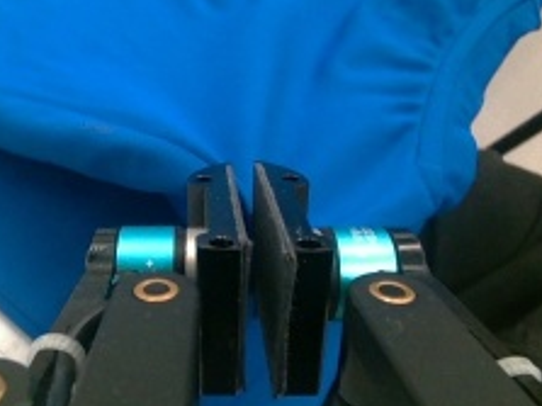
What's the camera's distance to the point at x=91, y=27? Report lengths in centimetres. 18.4 cm
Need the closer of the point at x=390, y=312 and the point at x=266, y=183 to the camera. the point at x=390, y=312
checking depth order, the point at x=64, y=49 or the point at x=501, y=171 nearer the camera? the point at x=64, y=49
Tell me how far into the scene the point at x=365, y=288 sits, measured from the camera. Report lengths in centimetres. 7.9 cm
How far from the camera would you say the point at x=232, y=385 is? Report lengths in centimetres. 9.0 cm
